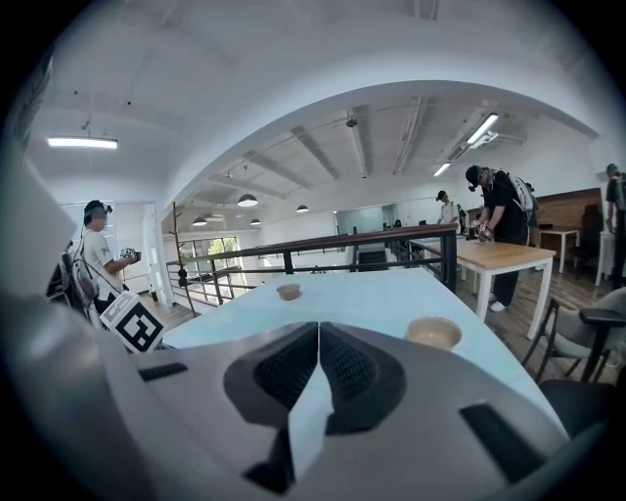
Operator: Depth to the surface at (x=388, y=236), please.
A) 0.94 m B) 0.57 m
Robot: A
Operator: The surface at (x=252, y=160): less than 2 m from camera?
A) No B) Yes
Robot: A
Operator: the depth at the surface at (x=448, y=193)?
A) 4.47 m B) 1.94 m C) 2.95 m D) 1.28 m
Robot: A
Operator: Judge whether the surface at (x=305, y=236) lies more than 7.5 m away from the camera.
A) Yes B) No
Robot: B
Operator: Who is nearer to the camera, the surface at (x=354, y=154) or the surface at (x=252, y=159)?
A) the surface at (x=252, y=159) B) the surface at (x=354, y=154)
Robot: A
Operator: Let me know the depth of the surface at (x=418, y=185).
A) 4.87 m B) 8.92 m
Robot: A
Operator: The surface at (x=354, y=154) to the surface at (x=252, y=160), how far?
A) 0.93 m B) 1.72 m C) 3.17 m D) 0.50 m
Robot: C
